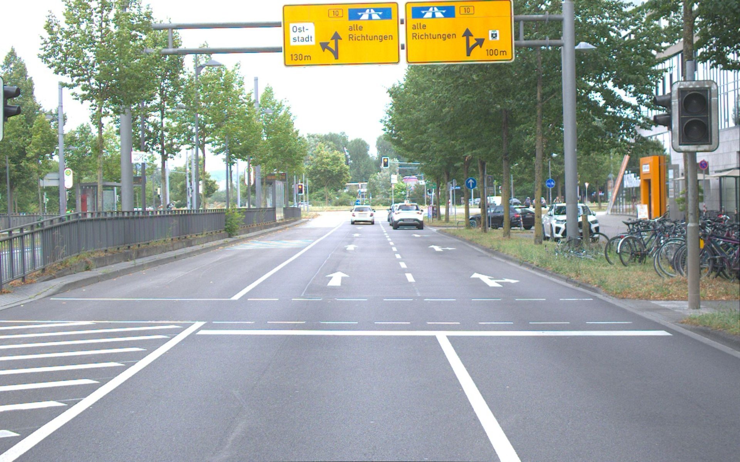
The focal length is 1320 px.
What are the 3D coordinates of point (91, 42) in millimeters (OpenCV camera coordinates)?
(-6596, -4359, 31513)

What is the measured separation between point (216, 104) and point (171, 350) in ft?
126

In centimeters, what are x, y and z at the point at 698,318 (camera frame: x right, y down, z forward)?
(411, 114, 1638)

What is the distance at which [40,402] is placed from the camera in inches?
399

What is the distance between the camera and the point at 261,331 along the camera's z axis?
15.6 m

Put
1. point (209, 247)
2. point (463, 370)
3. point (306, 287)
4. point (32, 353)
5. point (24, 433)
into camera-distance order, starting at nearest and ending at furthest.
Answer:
point (24, 433)
point (463, 370)
point (32, 353)
point (306, 287)
point (209, 247)

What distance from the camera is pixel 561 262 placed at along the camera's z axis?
29746mm

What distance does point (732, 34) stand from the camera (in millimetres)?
22356

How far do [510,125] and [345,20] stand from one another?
57.8 ft

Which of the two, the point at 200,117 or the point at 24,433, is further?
the point at 200,117

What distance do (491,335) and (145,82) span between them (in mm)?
18754

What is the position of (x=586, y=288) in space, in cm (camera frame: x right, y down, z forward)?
(395, 112, 2382)

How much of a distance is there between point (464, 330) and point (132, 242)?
1697 cm

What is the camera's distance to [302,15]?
36.4 m

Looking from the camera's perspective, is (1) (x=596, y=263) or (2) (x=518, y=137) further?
(2) (x=518, y=137)

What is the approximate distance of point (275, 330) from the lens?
15.7 m

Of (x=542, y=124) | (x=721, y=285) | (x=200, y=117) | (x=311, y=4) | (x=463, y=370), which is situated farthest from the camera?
(x=200, y=117)

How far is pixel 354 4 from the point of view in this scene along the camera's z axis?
3639 cm

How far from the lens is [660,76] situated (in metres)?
44.0

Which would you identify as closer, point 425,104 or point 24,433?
point 24,433

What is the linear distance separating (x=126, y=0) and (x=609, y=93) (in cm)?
1680

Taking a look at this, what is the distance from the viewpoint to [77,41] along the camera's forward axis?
3140 cm

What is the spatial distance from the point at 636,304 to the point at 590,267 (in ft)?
27.4
